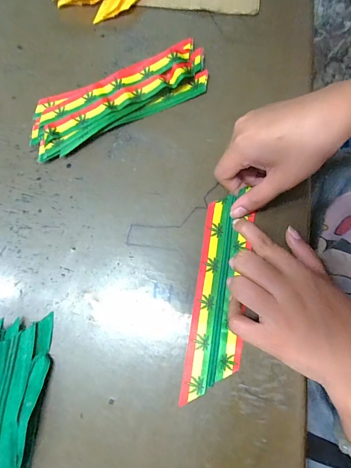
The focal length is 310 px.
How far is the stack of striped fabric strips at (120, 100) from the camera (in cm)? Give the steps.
Edges: (30, 137), (204, 64)
True size ≈ 19.6 cm
Size in the image = sqrt((204 - 30)^2 + (137 - 64)^2) = 189 px
Distance = focal length * true size / size in the image = 310 * 19.6 / 189 = 32.1 cm
